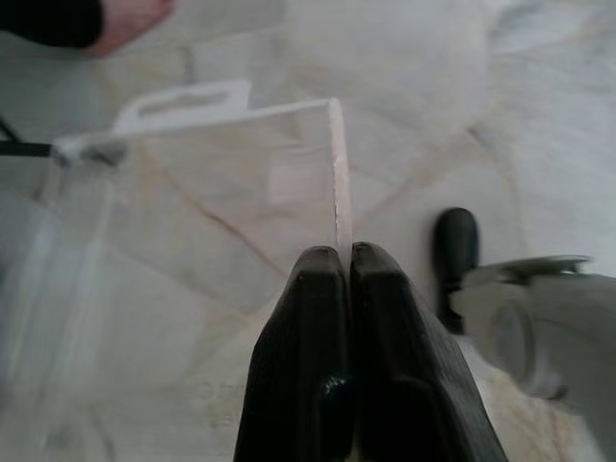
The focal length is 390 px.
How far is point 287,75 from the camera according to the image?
727 mm

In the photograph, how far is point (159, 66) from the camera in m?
0.833

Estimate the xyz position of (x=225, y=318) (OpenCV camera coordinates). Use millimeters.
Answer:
(-153, 164, 707)

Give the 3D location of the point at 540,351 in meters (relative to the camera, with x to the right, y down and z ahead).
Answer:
(0.149, 0.081, 0.251)

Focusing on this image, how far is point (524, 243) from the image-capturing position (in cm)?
60.9

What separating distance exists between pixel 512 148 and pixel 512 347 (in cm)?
44.1

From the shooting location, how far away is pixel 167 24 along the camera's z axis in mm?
838

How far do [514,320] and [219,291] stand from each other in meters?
0.532

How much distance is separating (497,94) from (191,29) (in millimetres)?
624

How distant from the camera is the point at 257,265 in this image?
0.688 meters

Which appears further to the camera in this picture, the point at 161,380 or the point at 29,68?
the point at 29,68

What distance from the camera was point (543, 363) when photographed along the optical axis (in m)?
0.248

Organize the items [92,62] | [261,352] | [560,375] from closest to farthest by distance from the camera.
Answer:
[261,352]
[560,375]
[92,62]

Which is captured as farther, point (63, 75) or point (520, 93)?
point (63, 75)

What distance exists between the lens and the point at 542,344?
0.819 ft

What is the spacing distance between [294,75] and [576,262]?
0.581 metres

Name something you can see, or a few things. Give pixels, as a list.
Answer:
- clear plastic bag (173, 220)

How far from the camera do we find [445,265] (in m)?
0.592
